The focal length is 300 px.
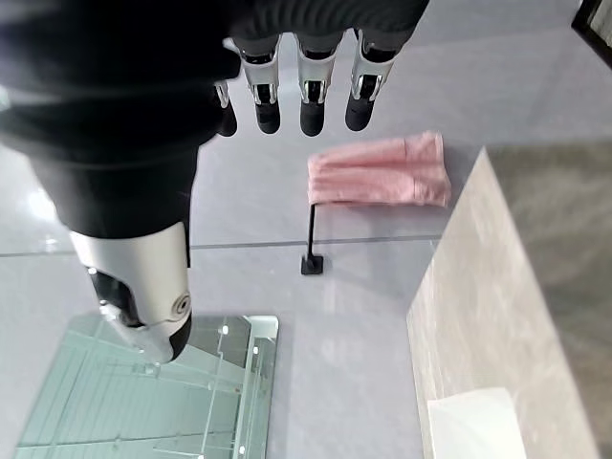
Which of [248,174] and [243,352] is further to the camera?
[248,174]

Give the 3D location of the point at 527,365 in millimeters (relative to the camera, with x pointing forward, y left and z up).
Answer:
(180, -139, -73)

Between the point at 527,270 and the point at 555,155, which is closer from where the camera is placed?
the point at 527,270

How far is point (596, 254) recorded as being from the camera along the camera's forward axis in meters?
0.164

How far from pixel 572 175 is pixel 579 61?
1.303m

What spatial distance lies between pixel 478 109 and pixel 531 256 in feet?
3.664

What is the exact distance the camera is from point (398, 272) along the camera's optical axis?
76.2 centimetres

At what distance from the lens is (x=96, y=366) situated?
772 millimetres

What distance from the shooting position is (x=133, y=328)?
0.313 ft

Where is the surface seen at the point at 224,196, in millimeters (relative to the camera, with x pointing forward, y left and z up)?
(1043, 235, 161)

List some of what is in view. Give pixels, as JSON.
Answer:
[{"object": "pink towel", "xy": [382, 172]}]

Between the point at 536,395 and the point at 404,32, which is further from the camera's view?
the point at 536,395

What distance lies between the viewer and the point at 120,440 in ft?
2.143

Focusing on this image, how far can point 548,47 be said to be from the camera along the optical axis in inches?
39.82

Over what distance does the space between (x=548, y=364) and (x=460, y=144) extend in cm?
98.5

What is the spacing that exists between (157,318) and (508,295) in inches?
8.32

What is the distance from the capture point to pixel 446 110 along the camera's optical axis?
1084 mm

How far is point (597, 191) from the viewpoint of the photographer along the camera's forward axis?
185mm
